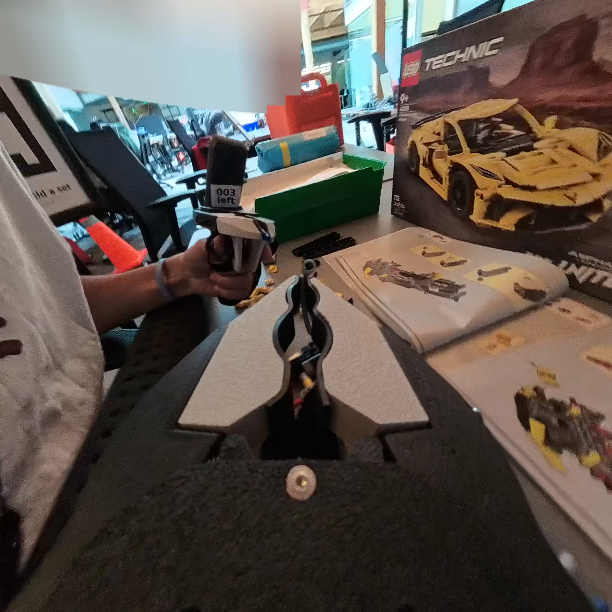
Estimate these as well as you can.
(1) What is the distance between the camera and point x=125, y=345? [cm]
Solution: 41.1 cm.
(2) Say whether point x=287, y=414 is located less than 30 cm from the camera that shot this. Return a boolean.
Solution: True
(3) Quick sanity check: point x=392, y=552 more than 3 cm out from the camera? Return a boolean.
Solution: True
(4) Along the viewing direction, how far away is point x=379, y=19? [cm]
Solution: 391.5 cm.
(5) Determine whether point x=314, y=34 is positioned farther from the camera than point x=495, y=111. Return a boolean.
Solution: True
